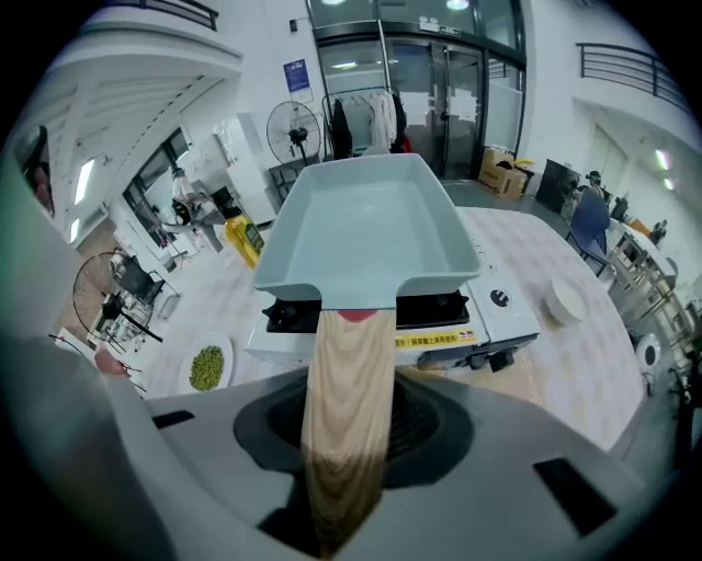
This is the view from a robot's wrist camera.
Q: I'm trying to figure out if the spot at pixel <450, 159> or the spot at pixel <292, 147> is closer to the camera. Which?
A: spot at pixel <292, 147>
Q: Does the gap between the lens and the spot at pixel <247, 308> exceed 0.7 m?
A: No.
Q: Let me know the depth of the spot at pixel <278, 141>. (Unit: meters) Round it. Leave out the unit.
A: 1.9
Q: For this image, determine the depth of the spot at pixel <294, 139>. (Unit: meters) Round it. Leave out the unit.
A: 1.5
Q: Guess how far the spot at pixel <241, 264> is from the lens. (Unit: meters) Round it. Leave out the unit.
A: 0.4
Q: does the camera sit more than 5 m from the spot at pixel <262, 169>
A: No.
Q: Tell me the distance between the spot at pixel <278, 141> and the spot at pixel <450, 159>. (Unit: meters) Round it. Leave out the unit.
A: 3.1
